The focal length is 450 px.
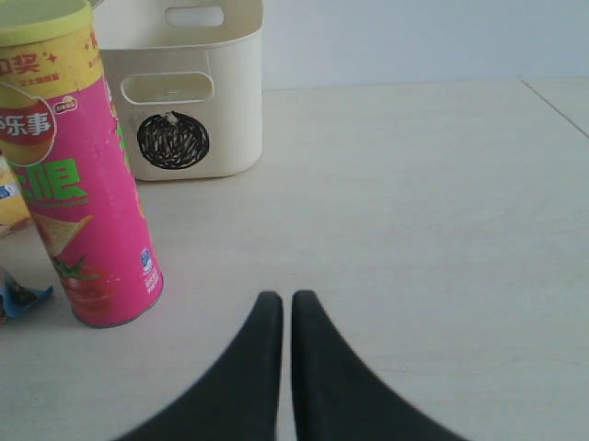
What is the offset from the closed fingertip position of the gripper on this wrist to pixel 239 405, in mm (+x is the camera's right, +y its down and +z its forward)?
(-7, -1, -52)

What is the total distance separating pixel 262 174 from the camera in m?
0.478

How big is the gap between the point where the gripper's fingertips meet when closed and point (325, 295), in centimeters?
22.4

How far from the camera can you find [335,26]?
1.991 ft

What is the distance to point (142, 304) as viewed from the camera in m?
0.326

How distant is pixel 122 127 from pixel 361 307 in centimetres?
27.1

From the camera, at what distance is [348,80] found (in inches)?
25.69

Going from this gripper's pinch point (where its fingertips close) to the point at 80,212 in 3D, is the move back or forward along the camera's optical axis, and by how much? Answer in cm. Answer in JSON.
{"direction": "forward", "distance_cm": 14.7}

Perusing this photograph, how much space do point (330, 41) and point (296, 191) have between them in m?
0.272

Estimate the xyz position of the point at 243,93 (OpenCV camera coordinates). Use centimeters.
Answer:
(-4.6, -10.1, 42.2)

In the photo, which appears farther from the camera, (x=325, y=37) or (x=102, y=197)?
(x=325, y=37)

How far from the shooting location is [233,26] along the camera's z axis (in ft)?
1.946

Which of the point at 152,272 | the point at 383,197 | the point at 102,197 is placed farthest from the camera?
the point at 383,197

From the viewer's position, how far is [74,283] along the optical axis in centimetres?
29.8

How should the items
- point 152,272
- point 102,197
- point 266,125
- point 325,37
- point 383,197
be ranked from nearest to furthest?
point 102,197 → point 152,272 → point 383,197 → point 266,125 → point 325,37

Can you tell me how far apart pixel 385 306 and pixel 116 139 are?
21.4cm

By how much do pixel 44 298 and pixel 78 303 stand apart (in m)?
0.056

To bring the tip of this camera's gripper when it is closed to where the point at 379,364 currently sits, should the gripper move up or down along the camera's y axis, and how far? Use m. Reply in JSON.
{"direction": "down", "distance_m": 0.073}

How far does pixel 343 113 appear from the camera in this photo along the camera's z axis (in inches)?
23.11

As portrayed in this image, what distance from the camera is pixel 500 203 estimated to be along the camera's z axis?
42.3 centimetres

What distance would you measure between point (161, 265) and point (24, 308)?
3.89 inches

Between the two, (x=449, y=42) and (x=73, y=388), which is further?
(x=449, y=42)

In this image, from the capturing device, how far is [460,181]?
45.4 cm

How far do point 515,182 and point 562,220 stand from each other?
61 millimetres

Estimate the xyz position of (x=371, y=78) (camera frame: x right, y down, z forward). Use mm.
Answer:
(112, -176, 651)

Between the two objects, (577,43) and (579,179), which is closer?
(579,179)

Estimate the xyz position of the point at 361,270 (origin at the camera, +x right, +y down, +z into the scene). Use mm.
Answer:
(54, 55, 360)
